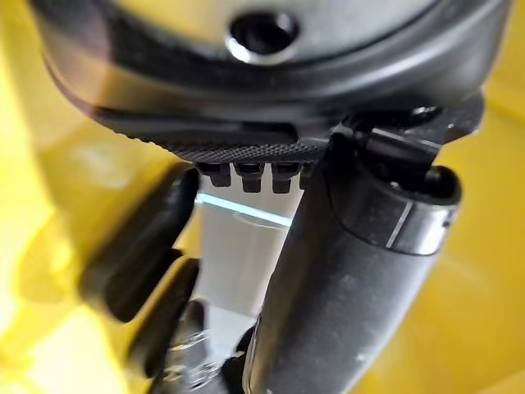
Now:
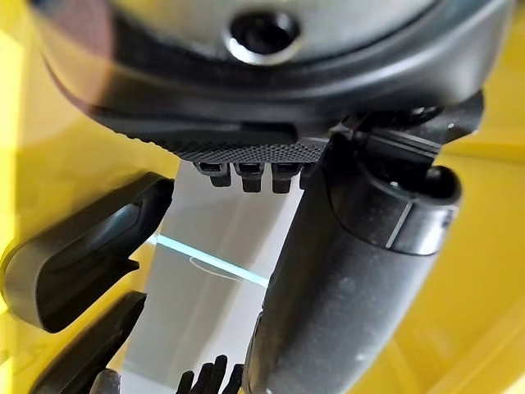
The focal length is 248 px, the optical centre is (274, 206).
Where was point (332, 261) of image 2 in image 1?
on the gripper
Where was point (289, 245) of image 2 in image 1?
on the gripper
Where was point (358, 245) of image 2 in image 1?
on the gripper
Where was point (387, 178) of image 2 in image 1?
on the gripper
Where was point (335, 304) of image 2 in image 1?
on the gripper
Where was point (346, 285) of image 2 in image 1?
on the gripper
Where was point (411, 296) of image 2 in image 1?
on the gripper
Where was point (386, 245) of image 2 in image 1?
on the gripper
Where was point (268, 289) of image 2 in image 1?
on the gripper
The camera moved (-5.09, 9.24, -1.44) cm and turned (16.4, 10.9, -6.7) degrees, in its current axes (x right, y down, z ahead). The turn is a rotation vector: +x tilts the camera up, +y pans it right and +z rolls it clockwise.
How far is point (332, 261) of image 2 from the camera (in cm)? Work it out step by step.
In image 1: it moves with the camera, so can't triangulate
Estimated depth: about 6.9 cm
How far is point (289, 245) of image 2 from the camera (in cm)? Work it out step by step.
In image 1: it moves with the camera, so can't triangulate
Estimated depth: about 7.9 cm
